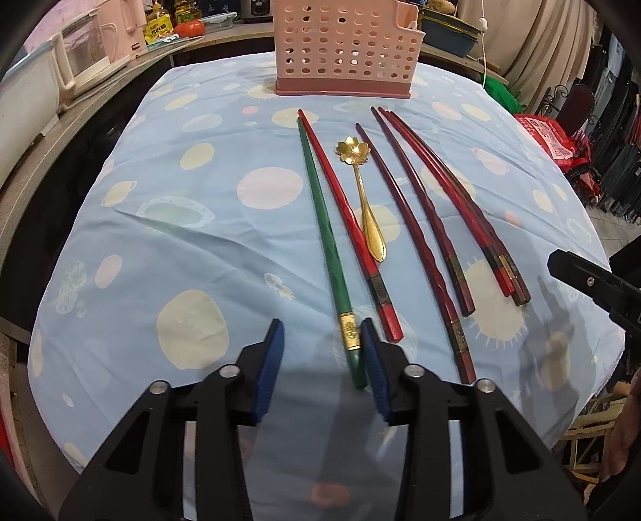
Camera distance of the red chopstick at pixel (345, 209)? approximately 0.163 m
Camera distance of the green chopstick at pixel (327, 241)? approximately 0.153 m
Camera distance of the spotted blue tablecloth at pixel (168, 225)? approximately 0.154 m
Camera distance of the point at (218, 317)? approximately 0.126 m
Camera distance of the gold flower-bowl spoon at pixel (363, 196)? approximately 0.173 m
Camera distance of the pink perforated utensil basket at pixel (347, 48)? approximately 0.208 m
